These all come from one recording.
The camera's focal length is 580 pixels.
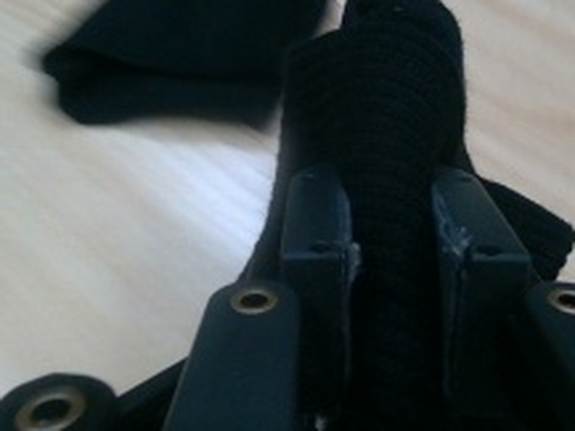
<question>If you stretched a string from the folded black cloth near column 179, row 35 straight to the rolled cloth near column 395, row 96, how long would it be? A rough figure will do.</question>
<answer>~15 centimeters</answer>
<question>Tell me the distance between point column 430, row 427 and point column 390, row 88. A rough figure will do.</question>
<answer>~6 centimeters</answer>
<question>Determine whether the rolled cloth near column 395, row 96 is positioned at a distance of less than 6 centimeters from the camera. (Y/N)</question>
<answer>N</answer>
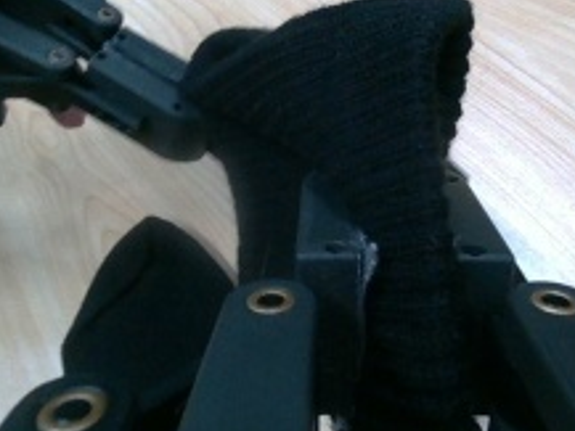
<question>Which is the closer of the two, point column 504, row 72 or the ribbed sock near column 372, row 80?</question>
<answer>the ribbed sock near column 372, row 80</answer>
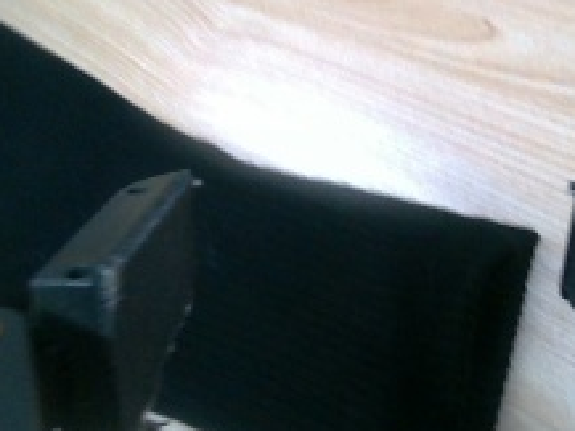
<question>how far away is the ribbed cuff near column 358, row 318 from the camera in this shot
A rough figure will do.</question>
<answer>~14 centimeters</answer>
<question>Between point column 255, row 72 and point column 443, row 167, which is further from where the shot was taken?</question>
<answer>point column 255, row 72</answer>
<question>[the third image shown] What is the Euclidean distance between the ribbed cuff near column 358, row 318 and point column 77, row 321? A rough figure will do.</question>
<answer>~9 centimeters</answer>
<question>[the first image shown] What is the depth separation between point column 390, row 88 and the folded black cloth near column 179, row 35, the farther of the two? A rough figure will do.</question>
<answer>~12 centimeters</answer>
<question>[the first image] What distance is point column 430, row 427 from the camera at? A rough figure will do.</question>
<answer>~8 centimeters</answer>
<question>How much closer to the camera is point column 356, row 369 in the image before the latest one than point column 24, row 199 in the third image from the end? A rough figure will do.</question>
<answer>13 centimeters</answer>
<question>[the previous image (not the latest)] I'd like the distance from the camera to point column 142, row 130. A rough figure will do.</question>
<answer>~18 centimeters</answer>
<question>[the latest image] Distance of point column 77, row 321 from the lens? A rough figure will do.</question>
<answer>~7 centimeters</answer>
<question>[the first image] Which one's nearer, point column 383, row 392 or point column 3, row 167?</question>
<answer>point column 383, row 392</answer>
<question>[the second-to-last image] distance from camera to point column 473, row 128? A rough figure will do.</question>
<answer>~27 centimeters</answer>
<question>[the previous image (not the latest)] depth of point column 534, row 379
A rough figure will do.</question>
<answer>~6 centimeters</answer>
